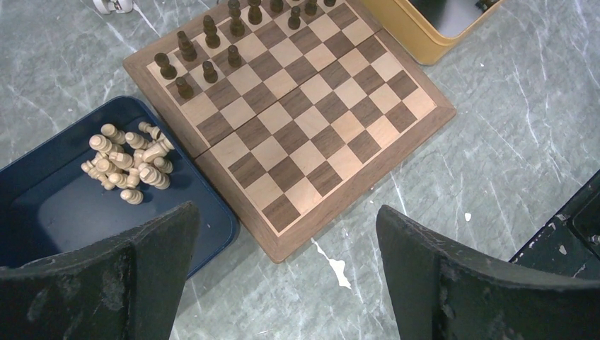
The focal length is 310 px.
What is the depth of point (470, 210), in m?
0.381
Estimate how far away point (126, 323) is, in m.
0.088
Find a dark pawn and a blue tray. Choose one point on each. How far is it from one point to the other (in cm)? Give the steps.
Dark pawn: at (161, 59), depth ≈ 31.4 cm
Blue tray: at (61, 212), depth ≈ 32.4 cm
Offset in the image plane ≈ 19.6 cm
Depth offset = 32.4 − 31.4 = 1.0 cm
Distance = √(offset in the image plane² + depth offset²) = √(19.6² + 1.0²) = 19.6 cm
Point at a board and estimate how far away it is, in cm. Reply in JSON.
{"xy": [311, 118], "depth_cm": 35.4}
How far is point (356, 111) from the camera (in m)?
0.363
